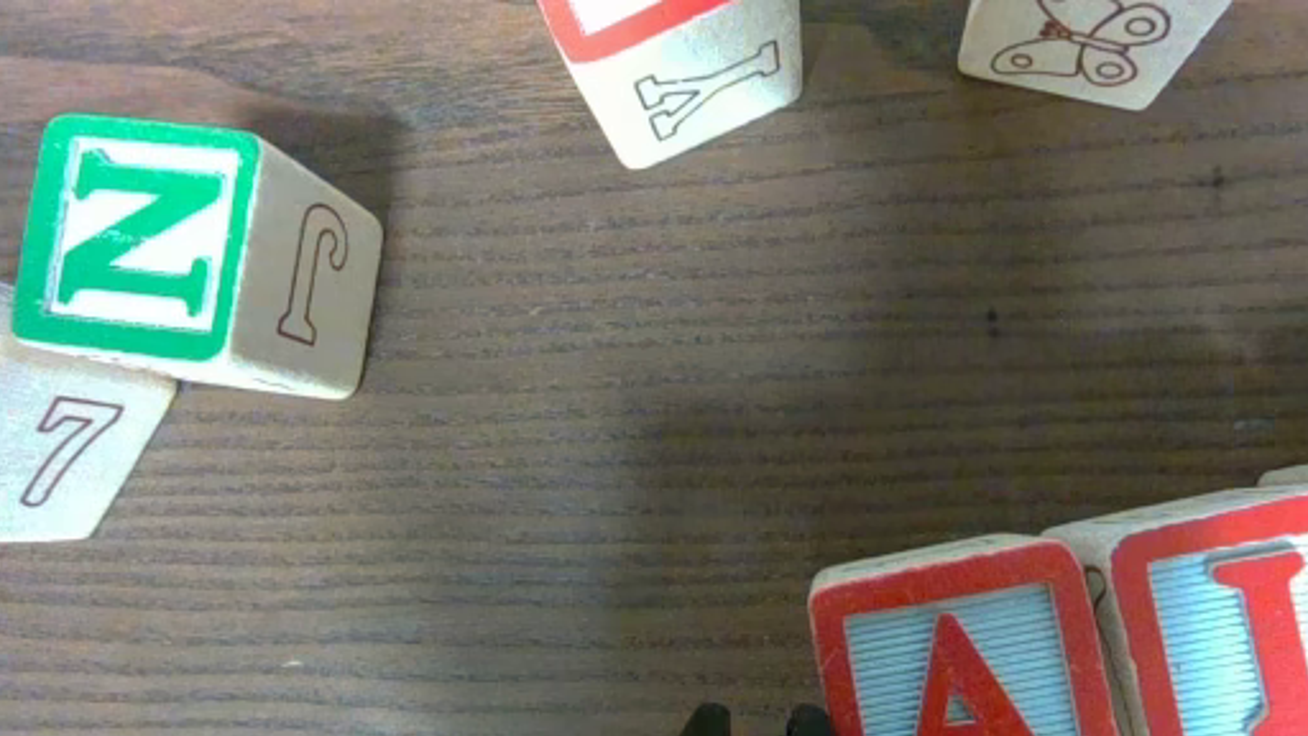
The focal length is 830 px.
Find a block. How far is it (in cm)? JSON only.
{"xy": [200, 254], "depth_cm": 10.0}
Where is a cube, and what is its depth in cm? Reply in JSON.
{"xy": [1258, 604], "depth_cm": 8.6}
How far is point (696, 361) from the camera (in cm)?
12.4
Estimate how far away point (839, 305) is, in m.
0.123
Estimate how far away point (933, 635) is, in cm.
8.7
